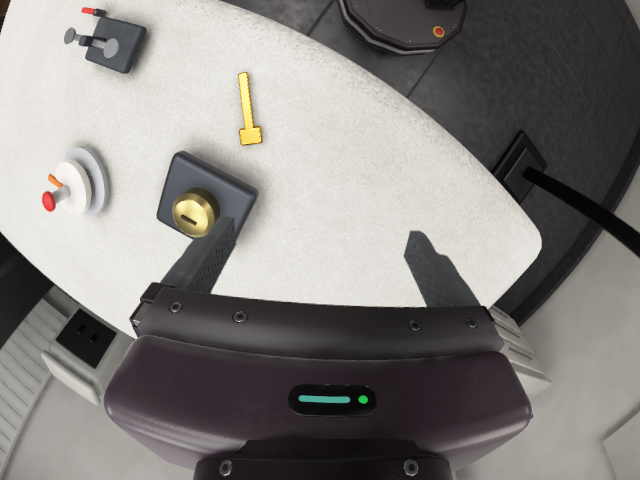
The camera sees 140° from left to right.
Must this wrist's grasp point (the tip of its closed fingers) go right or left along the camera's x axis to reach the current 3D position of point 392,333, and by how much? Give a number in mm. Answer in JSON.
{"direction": "right", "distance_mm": 19}

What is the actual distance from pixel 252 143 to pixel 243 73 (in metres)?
0.115

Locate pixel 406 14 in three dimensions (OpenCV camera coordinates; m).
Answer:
(0.321, -0.836, 0.679)

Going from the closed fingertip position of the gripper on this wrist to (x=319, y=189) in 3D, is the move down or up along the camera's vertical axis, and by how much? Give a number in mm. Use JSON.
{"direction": "up", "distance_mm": 83}

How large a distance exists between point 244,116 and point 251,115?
0.011 metres

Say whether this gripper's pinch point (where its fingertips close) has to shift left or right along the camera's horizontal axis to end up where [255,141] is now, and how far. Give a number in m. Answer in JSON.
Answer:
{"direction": "left", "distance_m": 0.103}

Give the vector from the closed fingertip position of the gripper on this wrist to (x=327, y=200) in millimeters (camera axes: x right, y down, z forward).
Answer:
(12, -66, 281)

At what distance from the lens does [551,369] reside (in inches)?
49.58

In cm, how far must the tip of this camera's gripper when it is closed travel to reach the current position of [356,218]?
30.6

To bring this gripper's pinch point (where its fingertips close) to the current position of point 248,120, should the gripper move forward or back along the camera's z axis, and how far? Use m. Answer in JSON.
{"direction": "forward", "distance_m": 0.204}

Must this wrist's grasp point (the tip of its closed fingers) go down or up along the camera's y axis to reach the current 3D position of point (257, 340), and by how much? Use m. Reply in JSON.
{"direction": "down", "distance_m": 0.028}

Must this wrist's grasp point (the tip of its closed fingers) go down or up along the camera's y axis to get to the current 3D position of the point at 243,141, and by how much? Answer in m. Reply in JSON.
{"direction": "up", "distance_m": 0.155}

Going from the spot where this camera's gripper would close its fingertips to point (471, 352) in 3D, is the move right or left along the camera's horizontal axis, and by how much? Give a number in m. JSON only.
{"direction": "right", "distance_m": 0.043}

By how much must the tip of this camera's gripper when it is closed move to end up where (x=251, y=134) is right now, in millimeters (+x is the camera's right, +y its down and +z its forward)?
(-109, -164, 215)

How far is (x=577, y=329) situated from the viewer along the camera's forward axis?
1204mm

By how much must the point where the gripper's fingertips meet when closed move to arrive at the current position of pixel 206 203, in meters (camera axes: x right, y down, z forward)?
(-0.170, -0.052, 0.198)

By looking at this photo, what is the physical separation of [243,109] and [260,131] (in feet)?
0.149

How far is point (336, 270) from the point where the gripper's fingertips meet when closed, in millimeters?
362

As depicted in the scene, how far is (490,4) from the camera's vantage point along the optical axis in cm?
75.0

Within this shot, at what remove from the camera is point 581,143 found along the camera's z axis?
1062 mm
